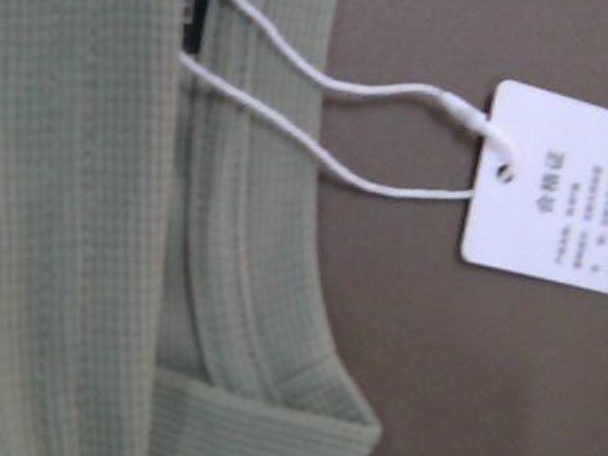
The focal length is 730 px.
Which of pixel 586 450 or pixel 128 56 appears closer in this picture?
pixel 128 56

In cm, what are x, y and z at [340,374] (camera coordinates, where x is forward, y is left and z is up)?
(14.8, -0.7, -3.0)

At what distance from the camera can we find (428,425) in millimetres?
158

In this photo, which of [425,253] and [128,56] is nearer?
[128,56]

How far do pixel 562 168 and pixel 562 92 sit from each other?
0.017 meters

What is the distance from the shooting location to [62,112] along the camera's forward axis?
13.1 cm

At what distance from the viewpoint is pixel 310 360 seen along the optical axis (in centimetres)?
14.7

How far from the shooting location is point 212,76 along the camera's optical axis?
0.461 feet

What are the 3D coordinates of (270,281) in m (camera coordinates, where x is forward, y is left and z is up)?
(0.147, 0.007, -0.011)

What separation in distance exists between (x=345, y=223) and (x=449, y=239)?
0.024m

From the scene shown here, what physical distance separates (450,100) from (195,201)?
0.058m

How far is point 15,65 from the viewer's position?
13.0cm

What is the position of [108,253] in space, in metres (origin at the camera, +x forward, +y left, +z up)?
(0.133, 0.036, -0.005)

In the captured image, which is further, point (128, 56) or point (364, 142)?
point (364, 142)

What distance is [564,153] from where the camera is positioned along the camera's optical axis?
16.5 cm

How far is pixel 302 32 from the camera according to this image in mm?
150

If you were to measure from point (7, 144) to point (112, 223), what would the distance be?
2.4cm

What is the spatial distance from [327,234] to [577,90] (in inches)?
2.61

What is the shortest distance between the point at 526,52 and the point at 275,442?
0.100 m

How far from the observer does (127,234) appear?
0.133m

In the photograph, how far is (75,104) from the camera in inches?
5.19
